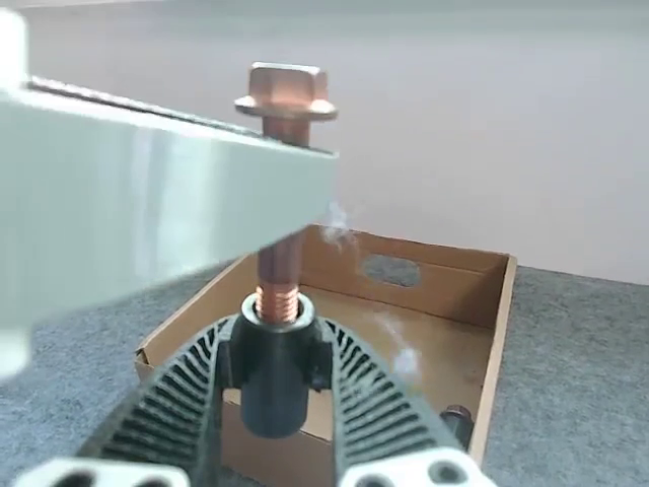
Question: What distance is the black sleeve at (272, 380) from the camera at? Give it in mm.
Answer: 112 mm

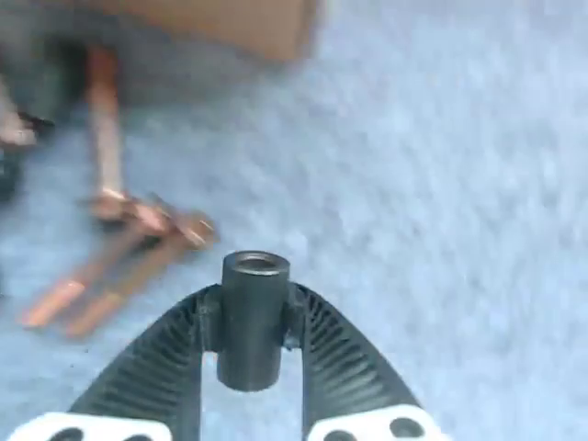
Question: What distance is the black sleeve at (253, 341) from the camera at? Give it in mm.
Answer: 114 mm

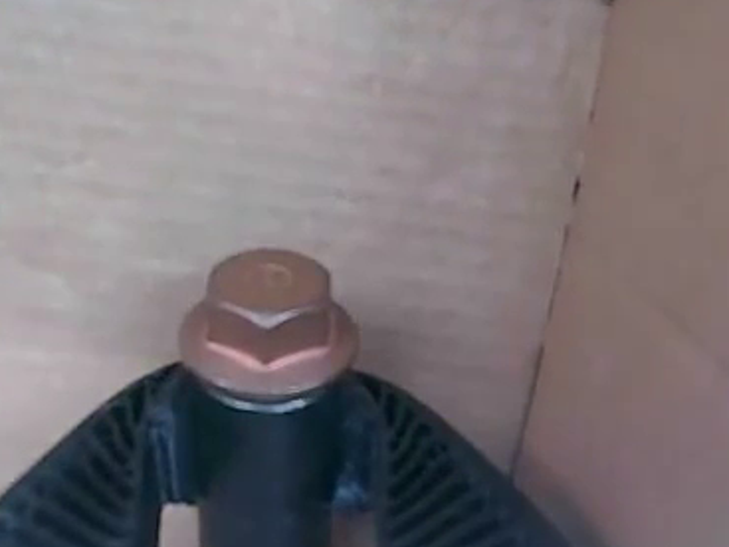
Question: What distance is the bolt at (266, 326) from the camera at? Give it in mm.
Answer: 103 mm

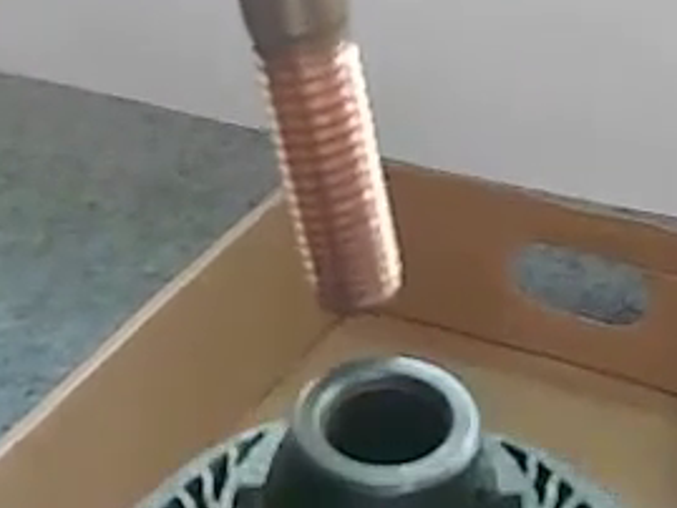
Question: What distance is point (408, 59) from the camera at? Give it in mm.
Answer: 488 mm

